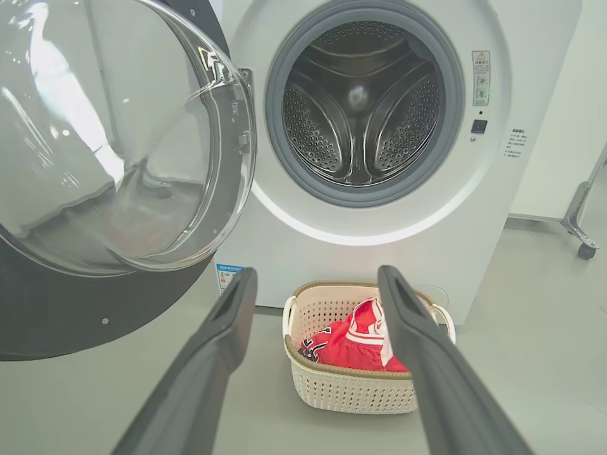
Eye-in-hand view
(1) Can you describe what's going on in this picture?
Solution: A white front-loading washing machine stands with its round door swung open, showing an empty metal drum. On the floor in front of it is a cream basket holding red, white and dark fabric. Two dark gripper fingers reach in from the bottom of the view.
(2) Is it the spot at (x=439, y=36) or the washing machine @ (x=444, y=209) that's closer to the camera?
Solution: The closer one is the spot at (x=439, y=36).
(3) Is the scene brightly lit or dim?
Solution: Brightly lit.
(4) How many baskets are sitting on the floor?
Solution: One basket.
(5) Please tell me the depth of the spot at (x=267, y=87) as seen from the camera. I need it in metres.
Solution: Looks like 0.53 m.
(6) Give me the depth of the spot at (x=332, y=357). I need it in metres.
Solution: Somewhere near 0.51 m.
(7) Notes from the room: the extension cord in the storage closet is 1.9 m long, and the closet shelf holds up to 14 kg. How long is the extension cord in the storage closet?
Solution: The extension cord in the storage closet is 1.9 m long.
